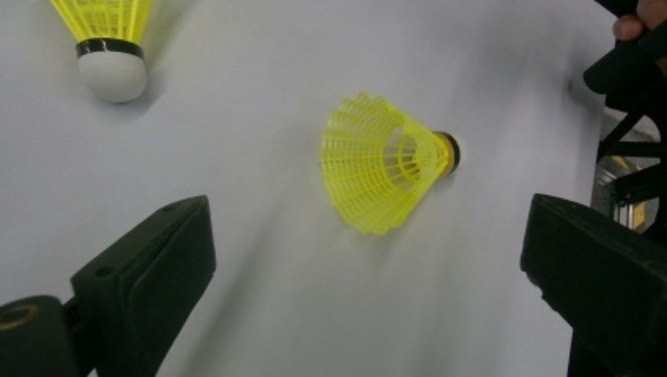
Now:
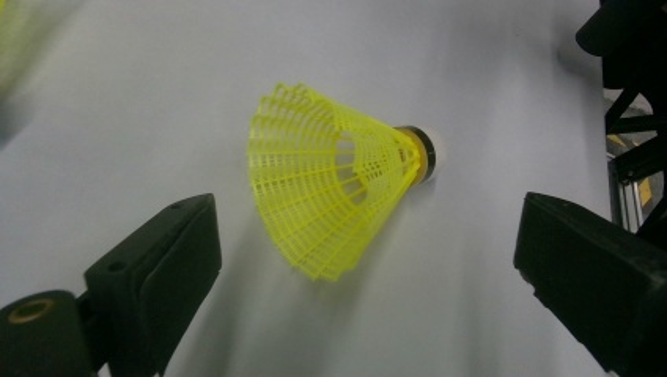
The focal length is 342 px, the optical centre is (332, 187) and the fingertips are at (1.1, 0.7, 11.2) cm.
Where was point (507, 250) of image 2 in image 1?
[513, 249]
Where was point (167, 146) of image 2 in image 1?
[259, 124]
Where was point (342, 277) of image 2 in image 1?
[387, 233]
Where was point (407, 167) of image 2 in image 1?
[439, 163]
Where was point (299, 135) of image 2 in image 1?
[362, 129]
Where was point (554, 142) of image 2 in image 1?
[554, 158]
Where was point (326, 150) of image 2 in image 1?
[378, 141]
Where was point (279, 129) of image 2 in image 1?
[349, 122]
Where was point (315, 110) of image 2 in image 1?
[379, 112]
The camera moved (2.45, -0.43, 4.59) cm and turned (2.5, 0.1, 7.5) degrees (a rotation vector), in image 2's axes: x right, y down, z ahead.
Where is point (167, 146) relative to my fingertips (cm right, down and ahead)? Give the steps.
Match in image 1: (259, 124)
Lens distortion: small
Corrected for the turn = (259, 124) rotated by (-2.5, -0.1, -7.5) degrees = (252, 149)
Parallax in x = 252 − 167 = 85 px
Pixels from centre = 252 − 332 = -80 px
Depth = (focal length × move right − pixels from centre × move ahead) / parallax = (342 × 2.45 − (-80) × 4.59) / 85 = (837.9 − (-367.2)) / 85 = 1205.1 / 85 = 14.2 cm
Right of the camera = (x − centre x) × depth / focal length = (167 − 332) × 14.2 / 342 = -6.9 cm
Down from the camera = (y − centre y) × depth / focal length = (146 − 187) × 14.2 / 342 = -1.7 cm
From the fingertips = (right, down, depth) − fingertips = (-6.9, -1.7, 14.2) − (1.1, 0.7, 11.2) = (-8.0, -2.4, 3.0) cm
Between the fingers? no
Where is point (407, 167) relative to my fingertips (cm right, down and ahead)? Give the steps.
Match in image 1: (439, 163)
Lens distortion: small
Corrected for the turn = (439, 163) rotated by (-2.5, -0.1, -7.5) degrees = (435, 164)
Parallax in x = 435 − 407 = 28 px
Pixels from centre = 435 − 332 = 103 px
Depth = (focal length × move right − pixels from centre × move ahead) / parallax = (342 × 2.45 − 103 × 4.59) / 28 = (837.9 − 472.77) / 28 = 365.13 / 28 = 13.0 cm
Right of the camera = (x − centre x) × depth / focal length = (407 − 332) × 13.0 / 342 = 2.9 cm
Down from the camera = (y − centre y) × depth / focal length = (167 − 187) × 13.0 / 342 = -0.8 cm
From the fingertips = (right, down, depth) − fingertips = (2.9, -0.8, 13.0) − (1.1, 0.7, 11.2) = (1.8, -1.5, 1.8) cm
Between the fingers? no
